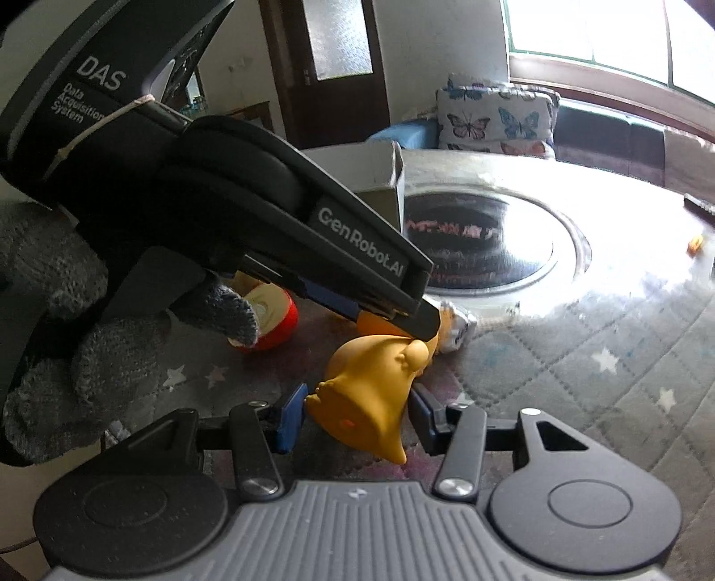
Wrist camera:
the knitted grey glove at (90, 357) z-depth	7.1 centimeters.
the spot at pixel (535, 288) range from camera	25.7 centimeters.
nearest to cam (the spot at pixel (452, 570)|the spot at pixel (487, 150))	The spot at pixel (452, 570).
